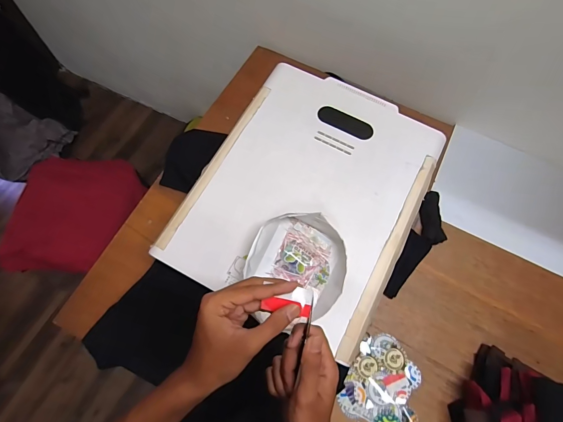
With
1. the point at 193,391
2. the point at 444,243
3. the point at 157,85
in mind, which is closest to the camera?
the point at 193,391

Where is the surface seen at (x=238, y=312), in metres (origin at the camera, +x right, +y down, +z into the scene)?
(-0.049, 0.115, 0.366)

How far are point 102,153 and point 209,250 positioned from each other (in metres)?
1.488

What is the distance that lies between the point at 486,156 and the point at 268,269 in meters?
0.723

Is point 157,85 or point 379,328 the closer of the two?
point 379,328

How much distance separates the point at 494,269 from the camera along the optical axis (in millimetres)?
739

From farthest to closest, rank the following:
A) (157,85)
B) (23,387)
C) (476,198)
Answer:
(157,85) > (23,387) > (476,198)

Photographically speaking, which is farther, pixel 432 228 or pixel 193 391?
pixel 432 228

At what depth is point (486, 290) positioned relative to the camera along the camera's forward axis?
2.389 ft

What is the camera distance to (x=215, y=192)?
61.9 centimetres

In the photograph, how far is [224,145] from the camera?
0.656 meters

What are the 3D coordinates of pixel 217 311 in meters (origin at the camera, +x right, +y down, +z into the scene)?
(-0.067, 0.104, 0.334)

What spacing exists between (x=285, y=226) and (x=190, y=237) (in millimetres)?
175

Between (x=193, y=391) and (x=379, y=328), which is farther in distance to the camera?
(x=379, y=328)

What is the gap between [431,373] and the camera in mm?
675

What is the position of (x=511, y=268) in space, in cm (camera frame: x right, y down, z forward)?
(53.1, 13.2, 74.5)

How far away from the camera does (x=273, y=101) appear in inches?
27.10

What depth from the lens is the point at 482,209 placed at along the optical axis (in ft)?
2.933

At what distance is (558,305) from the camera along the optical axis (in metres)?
0.707

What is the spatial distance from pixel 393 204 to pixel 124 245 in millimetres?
589

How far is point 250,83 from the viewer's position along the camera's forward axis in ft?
3.088

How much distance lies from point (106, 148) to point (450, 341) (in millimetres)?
1805

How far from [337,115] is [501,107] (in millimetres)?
713
